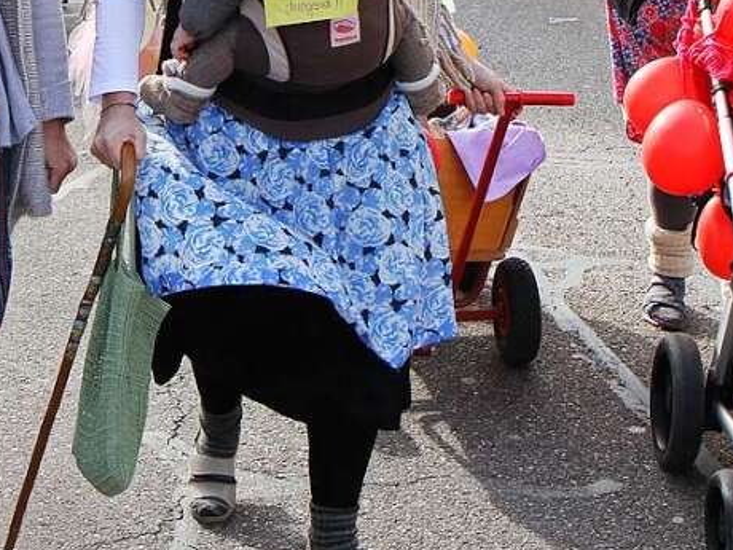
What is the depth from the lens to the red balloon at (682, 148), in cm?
446.1
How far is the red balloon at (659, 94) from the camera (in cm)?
472.7
